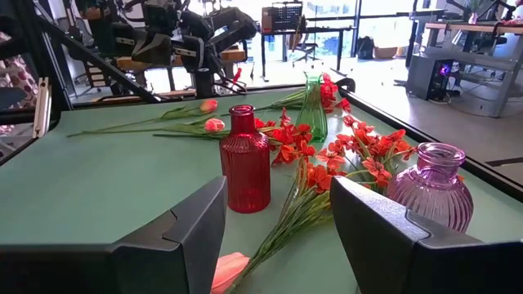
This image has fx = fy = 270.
A ruler laid along the red vase would read about 5.0 inches.
The breadth of the red vase is about 2.2 inches.
